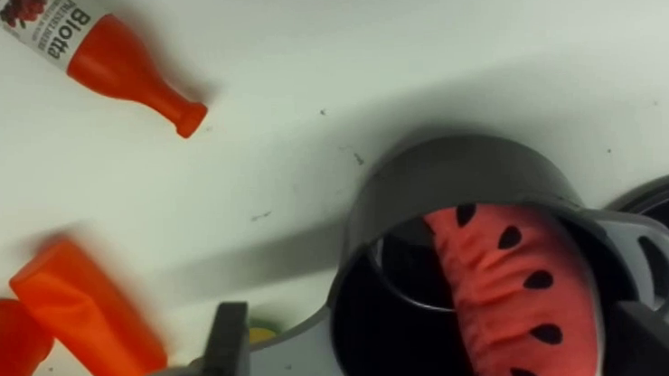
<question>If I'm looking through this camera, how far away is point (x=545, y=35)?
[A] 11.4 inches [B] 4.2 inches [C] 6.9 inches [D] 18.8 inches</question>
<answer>[A] 11.4 inches</answer>
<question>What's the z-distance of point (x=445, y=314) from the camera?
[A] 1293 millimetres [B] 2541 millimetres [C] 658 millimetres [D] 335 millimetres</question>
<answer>[D] 335 millimetres</answer>
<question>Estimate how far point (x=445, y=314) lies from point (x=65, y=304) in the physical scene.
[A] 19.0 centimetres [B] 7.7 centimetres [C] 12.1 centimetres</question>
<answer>[A] 19.0 centimetres</answer>
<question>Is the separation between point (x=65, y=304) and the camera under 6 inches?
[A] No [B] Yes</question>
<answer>[A] No</answer>
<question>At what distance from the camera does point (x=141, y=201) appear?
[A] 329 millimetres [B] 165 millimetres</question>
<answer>[A] 329 millimetres</answer>
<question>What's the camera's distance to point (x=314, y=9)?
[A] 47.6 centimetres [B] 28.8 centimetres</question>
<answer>[B] 28.8 centimetres</answer>
